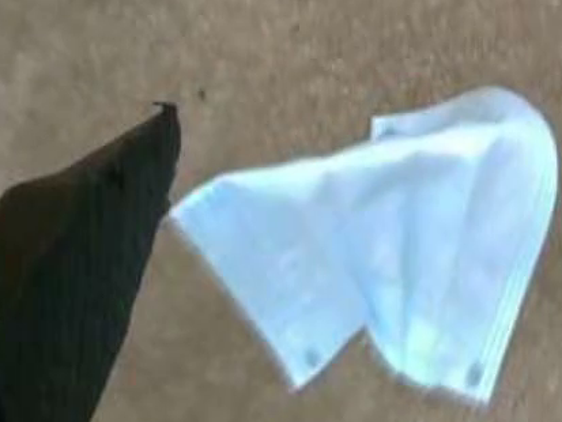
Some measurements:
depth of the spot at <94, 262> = 100 millimetres
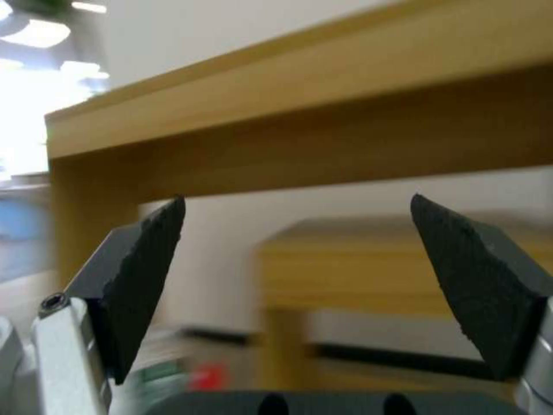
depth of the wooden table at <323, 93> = 506 millimetres
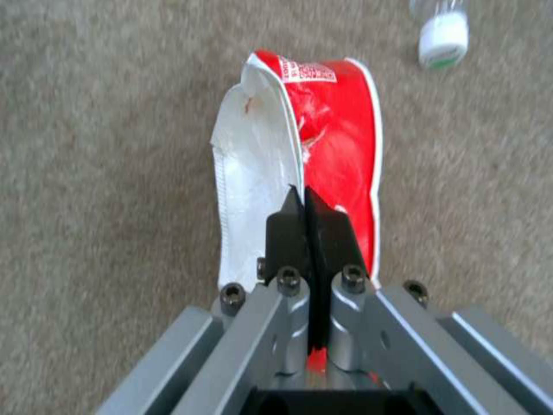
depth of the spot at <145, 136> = 228 millimetres
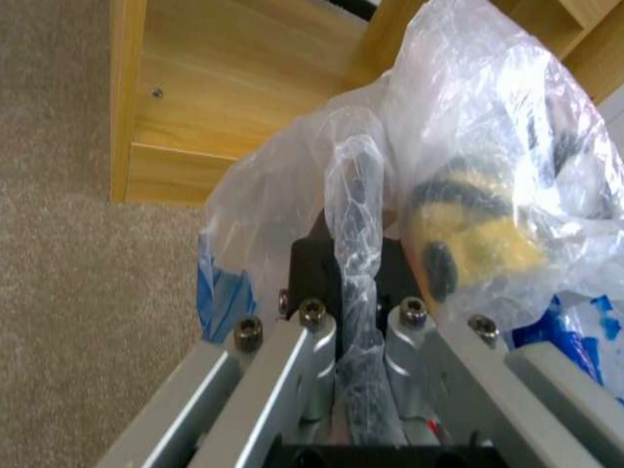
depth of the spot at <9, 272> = 341 millimetres
